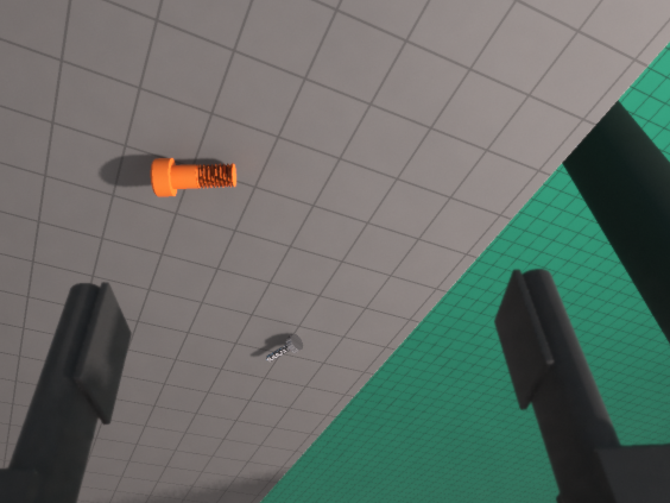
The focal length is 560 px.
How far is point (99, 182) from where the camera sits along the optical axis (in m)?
0.283

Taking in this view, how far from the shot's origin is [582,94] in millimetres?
265

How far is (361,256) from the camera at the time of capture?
332mm

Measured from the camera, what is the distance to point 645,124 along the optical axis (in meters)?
1.160

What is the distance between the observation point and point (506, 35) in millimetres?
242

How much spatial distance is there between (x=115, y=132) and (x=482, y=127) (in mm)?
176

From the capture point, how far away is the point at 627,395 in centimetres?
192.5

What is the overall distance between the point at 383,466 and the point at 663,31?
2.175 m

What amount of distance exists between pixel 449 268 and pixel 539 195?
40.25 inches

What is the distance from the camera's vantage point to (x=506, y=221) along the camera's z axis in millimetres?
319

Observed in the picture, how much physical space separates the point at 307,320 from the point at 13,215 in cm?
18.2

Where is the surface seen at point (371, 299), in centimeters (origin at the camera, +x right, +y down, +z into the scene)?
(2.3, 3.0, 36.0)

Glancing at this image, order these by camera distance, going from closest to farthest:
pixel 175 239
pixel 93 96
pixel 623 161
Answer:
pixel 93 96 < pixel 175 239 < pixel 623 161

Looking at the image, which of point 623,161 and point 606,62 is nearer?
point 606,62

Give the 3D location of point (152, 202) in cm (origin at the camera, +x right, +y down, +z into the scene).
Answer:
(-9.6, -2.6, 29.4)

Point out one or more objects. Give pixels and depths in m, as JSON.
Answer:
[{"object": "bolt", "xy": [189, 176], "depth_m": 0.267}]

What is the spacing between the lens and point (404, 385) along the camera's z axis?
1806 millimetres

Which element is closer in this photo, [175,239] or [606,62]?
[606,62]
